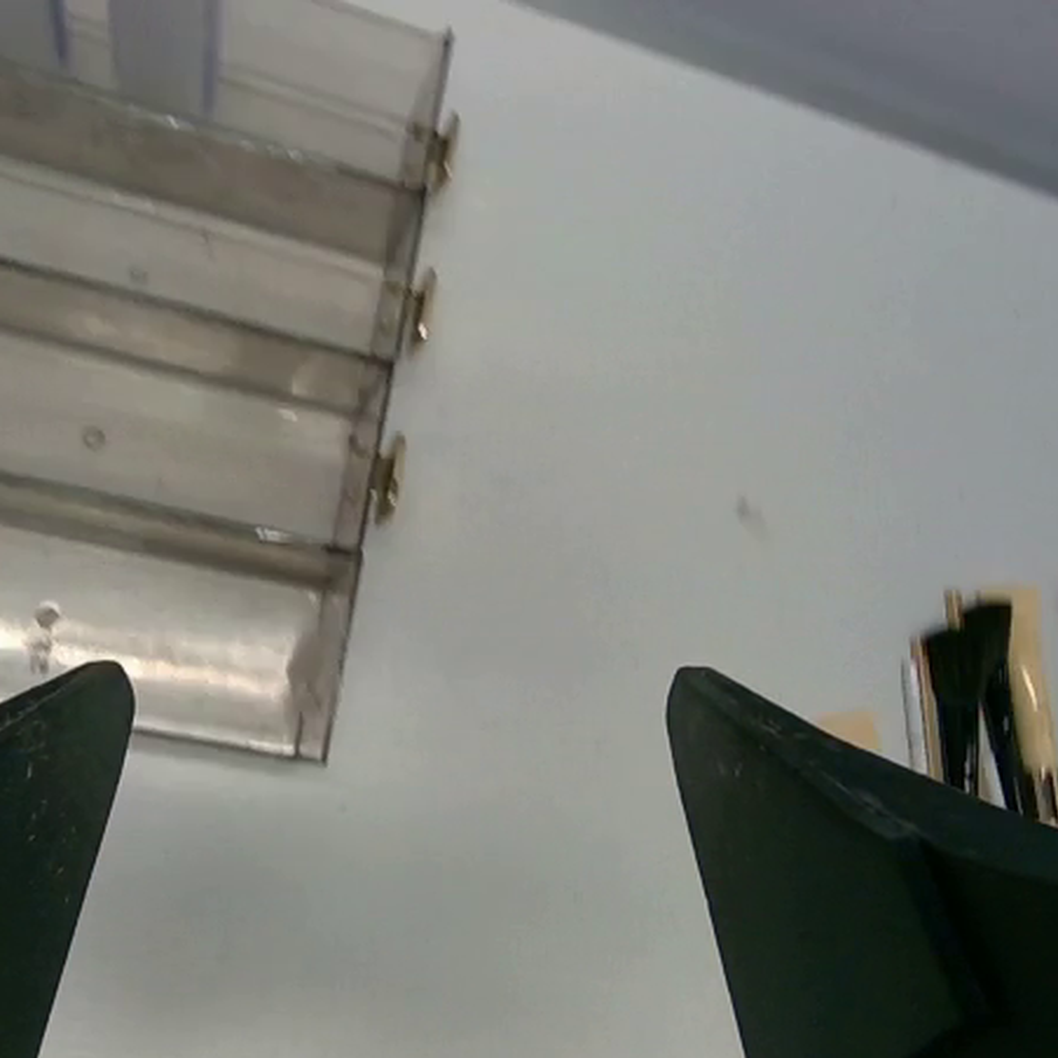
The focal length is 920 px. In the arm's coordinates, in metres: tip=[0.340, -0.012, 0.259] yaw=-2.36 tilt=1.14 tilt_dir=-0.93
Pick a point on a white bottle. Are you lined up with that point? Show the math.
White bottle: at (165, 40)
Spot straight below the gripper: (251, 748)
Error right in the picture ≈ -0.055 m
Error up in the picture ≈ 0.267 m
Picture right, in the arm's axes = (cos(yaw), sin(yaw)) = (cos(-2.36), sin(-2.36)) = (-0.710, -0.704)
Picture up, in the arm's axes = (-sin(yaw), cos(yaw)) = (0.704, -0.710)
Move = error right × picture right + error up × picture up = -0.055 × (-0.710, -0.704) + 0.267 × (0.704, -0.710) = (0.227, -0.151) m
Goal = tip + move = (0.340, -0.012) + (0.227, -0.151) = (0.567, -0.163) m
Distance to move = √(0.227² + (-0.151)²) = 0.273 m
Lined up (within 0.02 m)? 0.273 ≥ 0.02, so no
